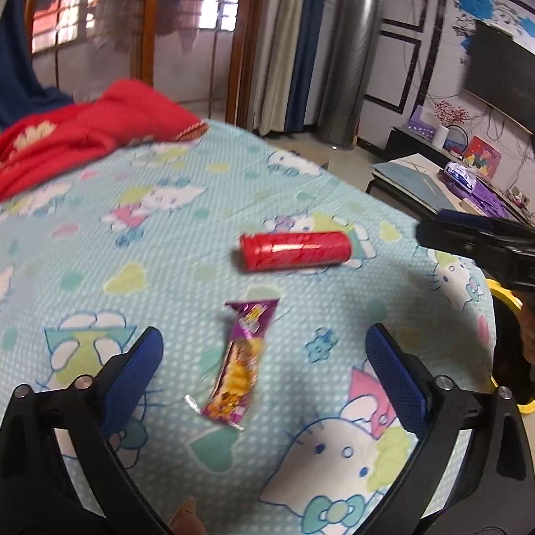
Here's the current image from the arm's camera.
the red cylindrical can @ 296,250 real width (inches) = 1.2
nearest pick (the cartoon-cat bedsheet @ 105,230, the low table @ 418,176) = cartoon-cat bedsheet
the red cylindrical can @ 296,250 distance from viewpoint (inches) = 7.8
